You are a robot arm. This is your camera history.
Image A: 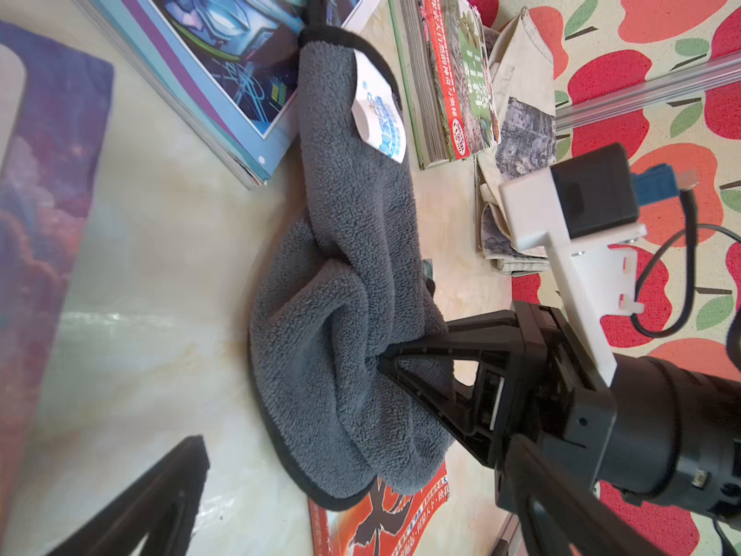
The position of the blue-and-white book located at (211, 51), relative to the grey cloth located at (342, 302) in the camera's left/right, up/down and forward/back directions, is 58 mm to the left, 106 mm up and 3 mm back.
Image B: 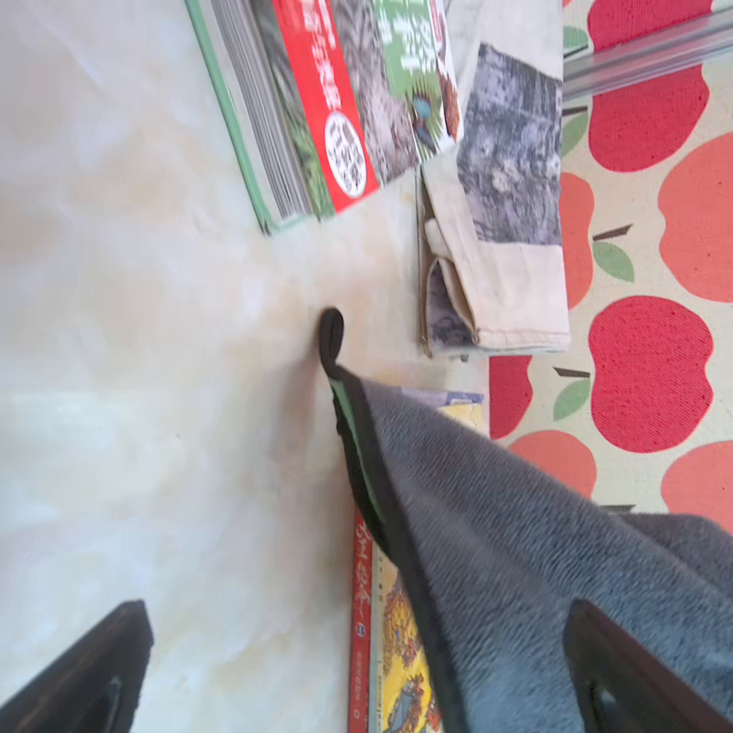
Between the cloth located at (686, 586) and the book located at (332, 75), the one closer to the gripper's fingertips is the cloth.
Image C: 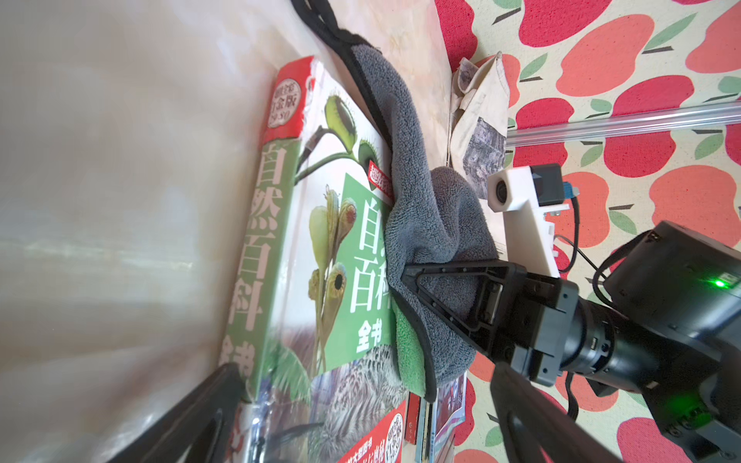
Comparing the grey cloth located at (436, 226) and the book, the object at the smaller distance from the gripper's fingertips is the book.
